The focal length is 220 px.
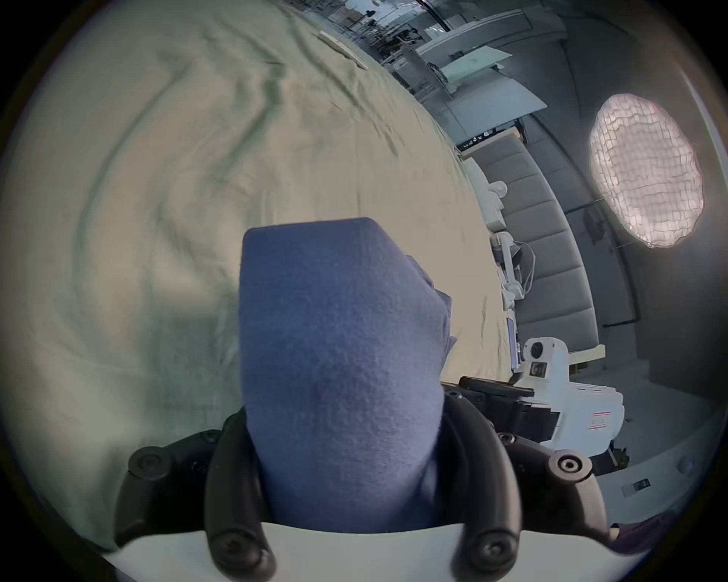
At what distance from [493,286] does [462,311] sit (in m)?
0.306

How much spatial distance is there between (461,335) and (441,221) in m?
0.173

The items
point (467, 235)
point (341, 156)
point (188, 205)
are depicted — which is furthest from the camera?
point (467, 235)

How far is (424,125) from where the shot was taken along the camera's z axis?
0.506m

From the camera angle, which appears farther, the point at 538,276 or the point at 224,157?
the point at 538,276

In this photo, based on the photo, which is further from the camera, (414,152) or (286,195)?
(414,152)

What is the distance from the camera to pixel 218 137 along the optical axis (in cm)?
8.3

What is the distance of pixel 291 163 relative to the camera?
0.120 meters

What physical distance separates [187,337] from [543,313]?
97.2 cm

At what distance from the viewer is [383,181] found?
204 millimetres

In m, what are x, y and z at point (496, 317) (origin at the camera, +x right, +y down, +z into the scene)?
(0.311, 0.061, 0.444)

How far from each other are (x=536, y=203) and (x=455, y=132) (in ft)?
8.036

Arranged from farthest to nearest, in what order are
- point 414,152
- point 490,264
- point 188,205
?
1. point 490,264
2. point 414,152
3. point 188,205

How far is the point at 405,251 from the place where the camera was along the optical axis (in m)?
0.195

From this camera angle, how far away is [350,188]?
159 millimetres

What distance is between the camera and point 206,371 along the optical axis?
6.4 centimetres

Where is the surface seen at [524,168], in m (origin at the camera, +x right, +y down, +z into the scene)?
(0.776, -0.601, 0.741)

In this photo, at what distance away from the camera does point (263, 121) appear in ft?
0.353

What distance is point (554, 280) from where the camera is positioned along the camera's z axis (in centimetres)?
63.3

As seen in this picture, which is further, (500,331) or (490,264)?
(490,264)

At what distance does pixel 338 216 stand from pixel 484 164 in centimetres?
119.0

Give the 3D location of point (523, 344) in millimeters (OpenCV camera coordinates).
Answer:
(636, 211, 696)

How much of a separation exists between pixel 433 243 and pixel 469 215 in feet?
1.176
